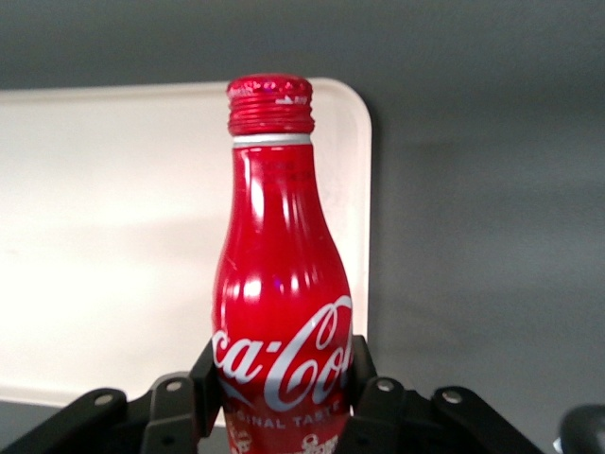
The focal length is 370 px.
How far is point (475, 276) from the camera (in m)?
0.260
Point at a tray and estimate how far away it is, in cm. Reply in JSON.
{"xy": [116, 172], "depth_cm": 28.7}
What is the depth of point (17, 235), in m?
0.309
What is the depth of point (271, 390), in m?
0.109
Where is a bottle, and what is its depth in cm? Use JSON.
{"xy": [282, 307], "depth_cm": 10.5}
